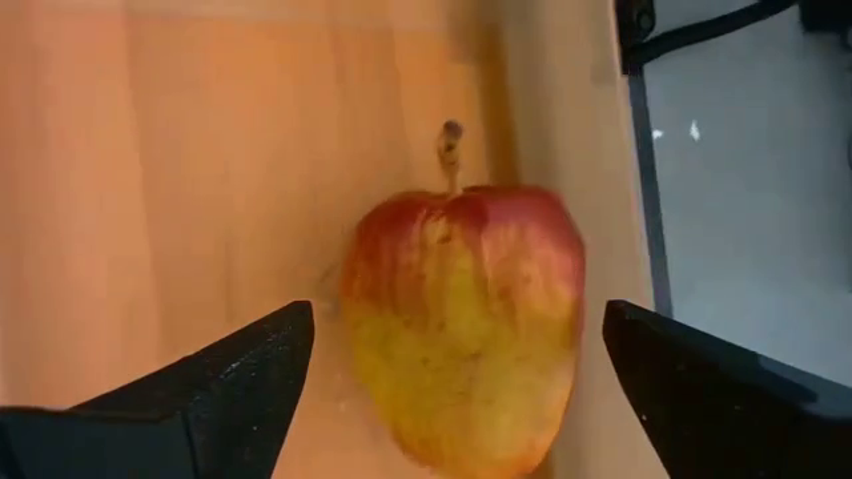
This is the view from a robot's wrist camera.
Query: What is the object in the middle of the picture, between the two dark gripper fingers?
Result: A red and yellow apple
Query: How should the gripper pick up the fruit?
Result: Close the fingers gently around its sides so it doesn't bruise, and avoid pulling on the stem.
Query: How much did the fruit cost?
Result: Can't tell from the photo
